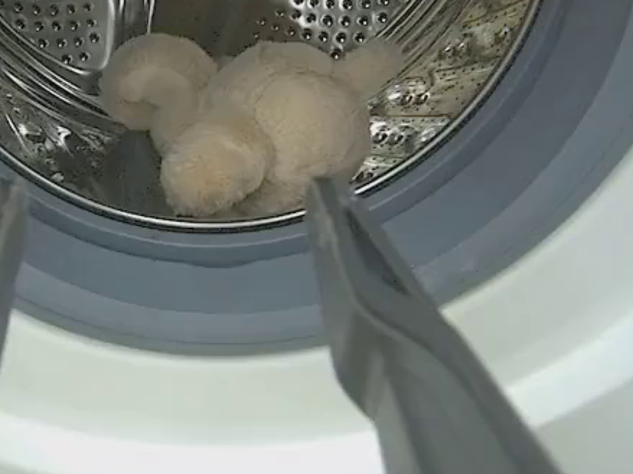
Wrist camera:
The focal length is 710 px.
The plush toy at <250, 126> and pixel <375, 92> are 11.4 centimetres apart.
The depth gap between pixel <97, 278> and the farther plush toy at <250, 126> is 14.8 centimetres.
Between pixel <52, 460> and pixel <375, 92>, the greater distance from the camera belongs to pixel <375, 92>.
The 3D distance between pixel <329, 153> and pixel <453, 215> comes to 17.6 centimetres.
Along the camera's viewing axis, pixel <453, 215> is 34.7 centimetres out.
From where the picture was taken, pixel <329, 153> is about 50.8 centimetres away.
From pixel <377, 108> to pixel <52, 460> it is 33.4 centimetres.
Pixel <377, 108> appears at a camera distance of 54.3 centimetres.
